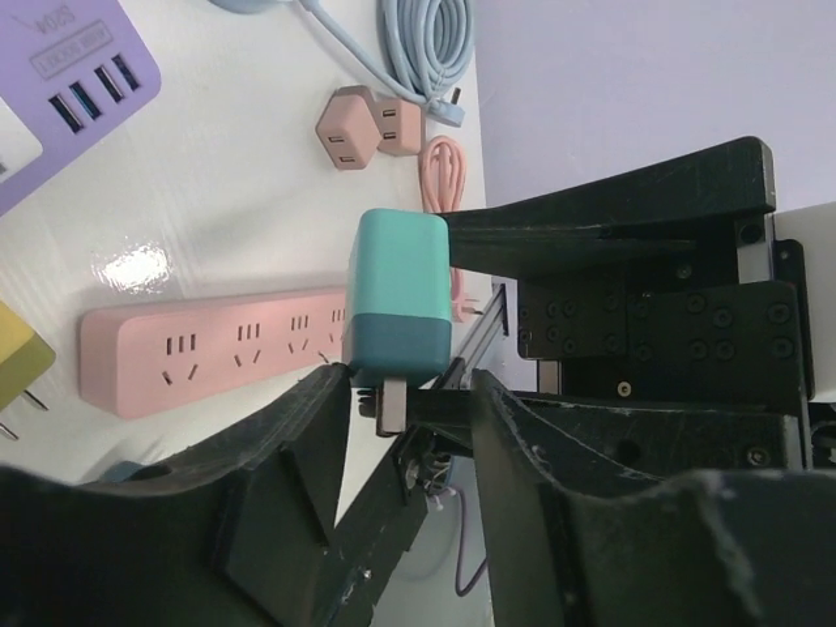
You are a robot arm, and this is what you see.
Moving the yellow plug at pixel (28, 355) toward the teal plug at pixel (399, 327): is that a move to the left or to the right in this view?
Right.
In what sideways direction, relative to this photo, does the pink power strip have to be moved to line up with the gripper?
Right.
If the gripper picked up the teal plug at pixel (399, 327), would it bring it closer to the camera or farther from the camera to place it at the pink power strip?
Farther.
